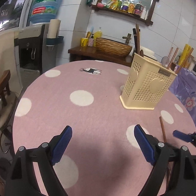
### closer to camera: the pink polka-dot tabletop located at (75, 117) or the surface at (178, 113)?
The pink polka-dot tabletop located at (75, 117)

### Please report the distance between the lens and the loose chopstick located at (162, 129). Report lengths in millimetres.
221 mm

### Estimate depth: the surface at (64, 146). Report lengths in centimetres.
8.5 cm

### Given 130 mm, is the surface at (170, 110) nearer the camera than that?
Nope

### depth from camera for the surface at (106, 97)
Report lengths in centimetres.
29.2 cm

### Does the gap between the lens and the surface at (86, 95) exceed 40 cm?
Nope

